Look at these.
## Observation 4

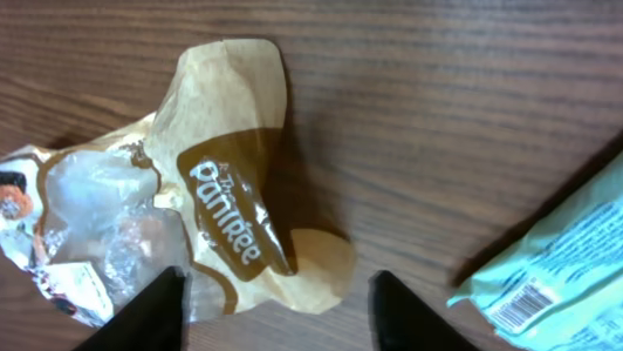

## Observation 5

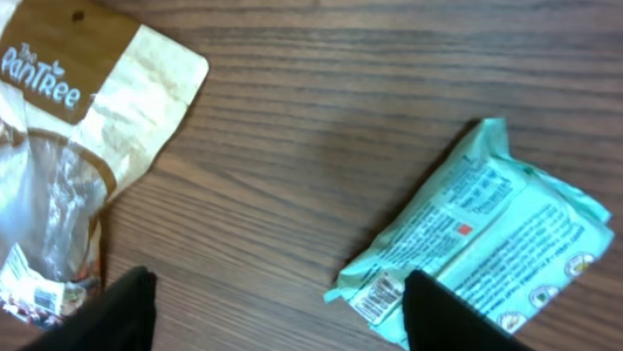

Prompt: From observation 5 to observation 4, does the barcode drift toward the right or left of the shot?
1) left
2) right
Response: 2

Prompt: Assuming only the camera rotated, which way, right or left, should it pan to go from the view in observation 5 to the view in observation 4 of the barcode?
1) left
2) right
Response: 1

